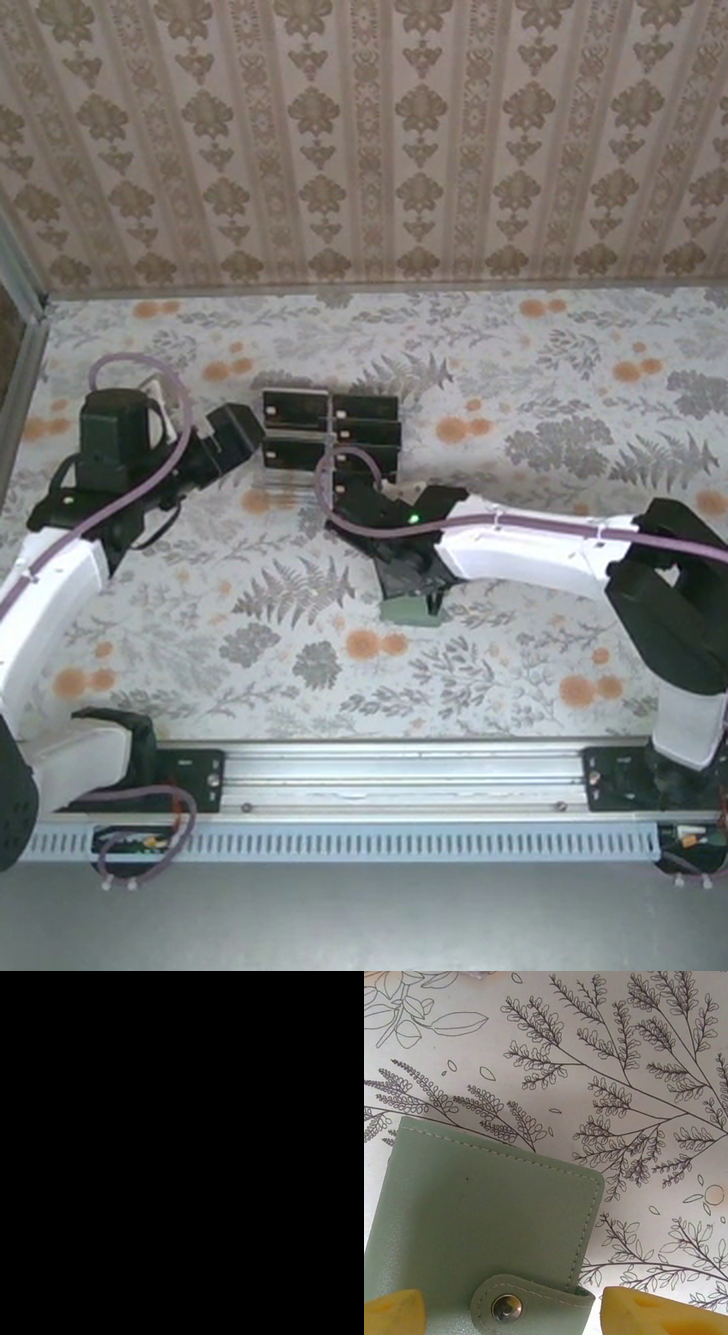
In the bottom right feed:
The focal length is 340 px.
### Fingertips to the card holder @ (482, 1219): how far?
~2.5 cm.

